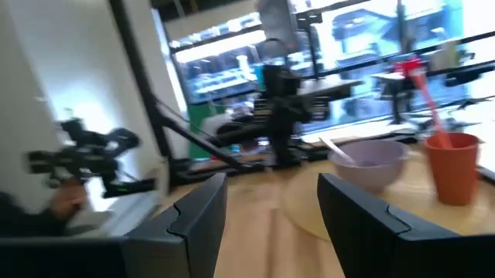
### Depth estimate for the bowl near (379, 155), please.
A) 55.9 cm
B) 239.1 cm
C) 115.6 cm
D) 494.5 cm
A) 55.9 cm

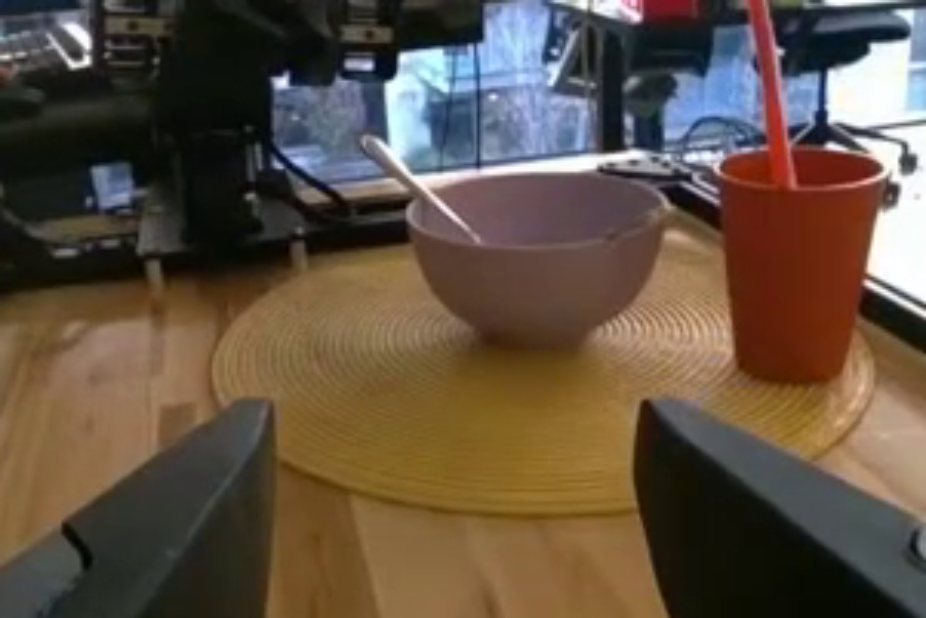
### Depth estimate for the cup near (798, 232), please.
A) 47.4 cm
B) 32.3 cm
A) 47.4 cm

